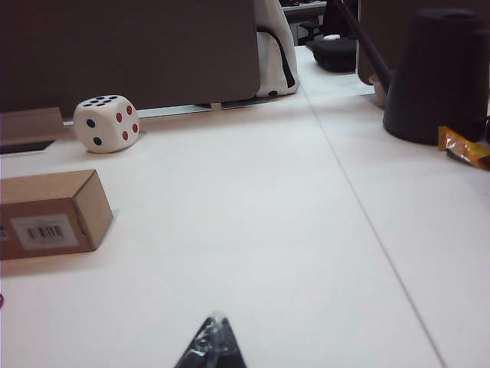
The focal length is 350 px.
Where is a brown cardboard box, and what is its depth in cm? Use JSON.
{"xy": [53, 214], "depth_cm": 35.3}
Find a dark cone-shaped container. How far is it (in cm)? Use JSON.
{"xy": [439, 83], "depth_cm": 47.0}
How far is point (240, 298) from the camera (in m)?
0.295
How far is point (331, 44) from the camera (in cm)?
98.5
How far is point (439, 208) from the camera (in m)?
0.374
